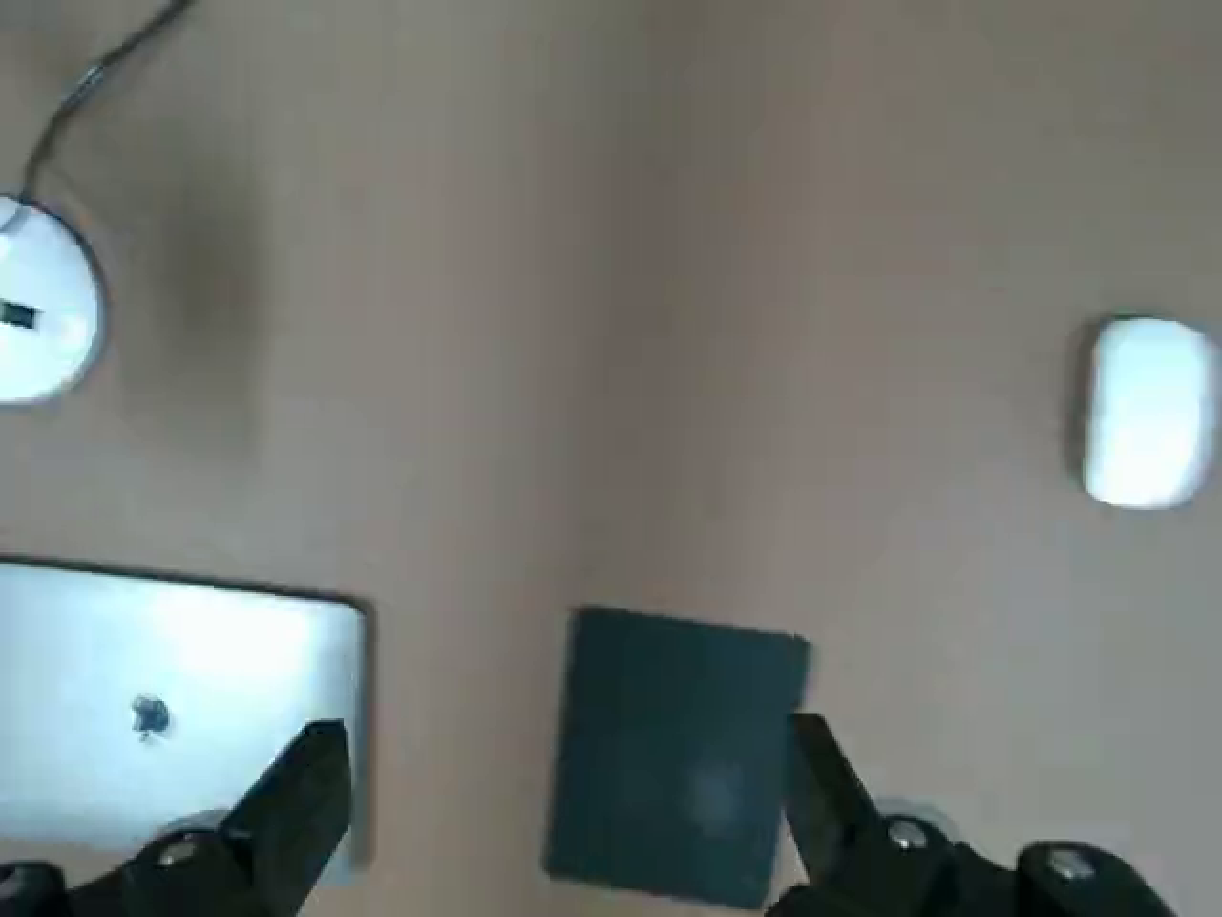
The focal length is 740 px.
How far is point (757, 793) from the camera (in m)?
0.507
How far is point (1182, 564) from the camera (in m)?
0.460
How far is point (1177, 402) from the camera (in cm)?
43.2
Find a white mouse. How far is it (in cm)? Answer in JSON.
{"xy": [1152, 411], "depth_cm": 43.4}
